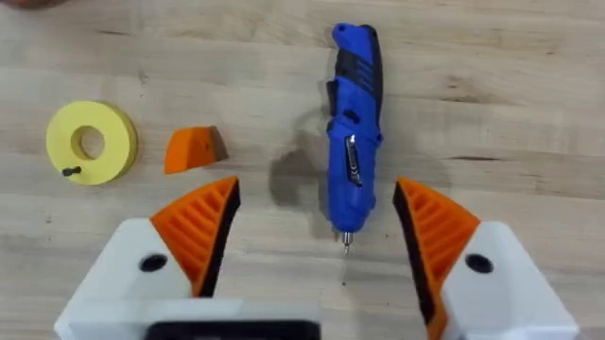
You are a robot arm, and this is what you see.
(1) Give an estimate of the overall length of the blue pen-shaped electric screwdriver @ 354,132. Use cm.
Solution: In the real world, the longest dimension of the blue pen-shaped electric screwdriver @ 354,132 is about 20.1 centimeters.
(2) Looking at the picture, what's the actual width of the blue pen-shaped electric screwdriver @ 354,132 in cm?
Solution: The true width of the blue pen-shaped electric screwdriver @ 354,132 is 5.2 centimeters.
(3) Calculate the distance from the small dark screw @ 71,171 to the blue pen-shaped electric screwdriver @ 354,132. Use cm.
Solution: The small dark screw @ 71,171 and the blue pen-shaped electric screwdriver @ 354,132 sit about 28.9 centimeters from each other.
